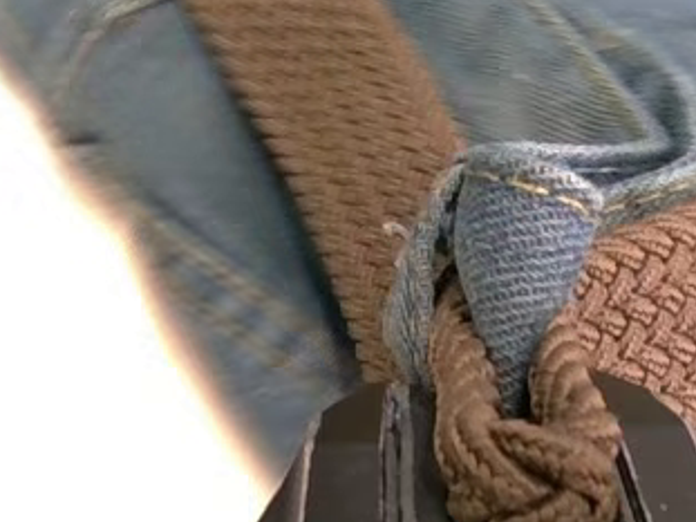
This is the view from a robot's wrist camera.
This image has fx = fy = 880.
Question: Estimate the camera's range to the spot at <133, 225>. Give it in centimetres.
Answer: It's about 19.6 centimetres away.

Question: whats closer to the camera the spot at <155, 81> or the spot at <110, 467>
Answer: The spot at <110, 467> is closer.

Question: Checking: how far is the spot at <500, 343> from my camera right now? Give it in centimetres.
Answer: It's about 7.9 centimetres away.

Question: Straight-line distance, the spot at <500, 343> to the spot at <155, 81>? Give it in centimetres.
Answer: My estimate is 14.6 centimetres.

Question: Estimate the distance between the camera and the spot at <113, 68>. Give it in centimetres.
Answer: It's 21.4 centimetres away.

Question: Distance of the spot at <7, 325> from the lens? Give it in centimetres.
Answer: Around 18.8 centimetres.

